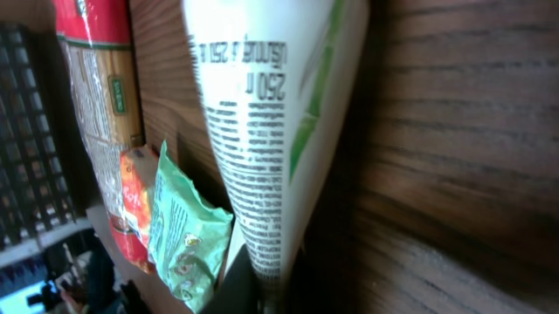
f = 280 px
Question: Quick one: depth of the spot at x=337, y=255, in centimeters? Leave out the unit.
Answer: 12.0

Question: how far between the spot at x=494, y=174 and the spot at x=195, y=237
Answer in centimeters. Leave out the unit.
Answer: 15.0

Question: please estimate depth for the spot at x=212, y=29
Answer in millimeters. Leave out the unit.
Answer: 63

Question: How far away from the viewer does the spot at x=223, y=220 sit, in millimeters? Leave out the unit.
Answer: 164

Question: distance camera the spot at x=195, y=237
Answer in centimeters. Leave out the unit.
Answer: 17.0

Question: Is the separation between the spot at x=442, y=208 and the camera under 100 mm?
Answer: Yes

